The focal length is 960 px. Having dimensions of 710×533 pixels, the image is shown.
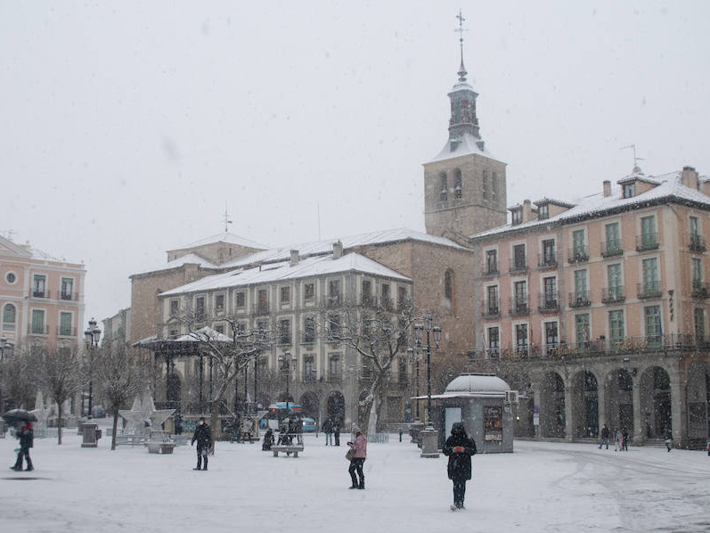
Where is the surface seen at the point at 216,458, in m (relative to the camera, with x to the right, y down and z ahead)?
(-4.14, 5.71, 28.44)

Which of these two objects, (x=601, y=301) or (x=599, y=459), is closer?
(x=599, y=459)

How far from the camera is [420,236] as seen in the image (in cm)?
6734

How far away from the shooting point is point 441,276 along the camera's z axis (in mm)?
67057

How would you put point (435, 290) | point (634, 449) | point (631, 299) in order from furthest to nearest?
point (435, 290) > point (631, 299) > point (634, 449)

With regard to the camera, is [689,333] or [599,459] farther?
[689,333]

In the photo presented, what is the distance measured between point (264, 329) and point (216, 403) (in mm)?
22524

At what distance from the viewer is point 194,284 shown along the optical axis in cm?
7480

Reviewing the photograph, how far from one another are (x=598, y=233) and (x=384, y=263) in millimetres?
19557

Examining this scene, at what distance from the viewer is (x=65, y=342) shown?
66808 mm

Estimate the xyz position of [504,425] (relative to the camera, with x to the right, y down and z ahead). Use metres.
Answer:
(5.13, 5.46, 33.12)

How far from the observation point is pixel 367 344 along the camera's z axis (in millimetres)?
46489

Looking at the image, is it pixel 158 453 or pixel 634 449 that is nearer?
pixel 158 453

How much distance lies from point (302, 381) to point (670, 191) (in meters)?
26.8

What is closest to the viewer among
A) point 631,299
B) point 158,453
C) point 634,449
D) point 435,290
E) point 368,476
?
point 368,476

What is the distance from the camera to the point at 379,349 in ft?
169

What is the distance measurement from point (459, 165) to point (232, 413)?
112ft

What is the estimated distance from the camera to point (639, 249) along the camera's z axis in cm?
4862

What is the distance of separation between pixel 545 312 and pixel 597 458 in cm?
2170

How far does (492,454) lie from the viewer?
3259cm

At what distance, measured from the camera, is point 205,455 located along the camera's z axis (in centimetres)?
2345

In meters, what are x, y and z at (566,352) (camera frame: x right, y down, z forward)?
(11.02, 4.48, 50.42)

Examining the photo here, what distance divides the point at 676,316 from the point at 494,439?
17.7 m
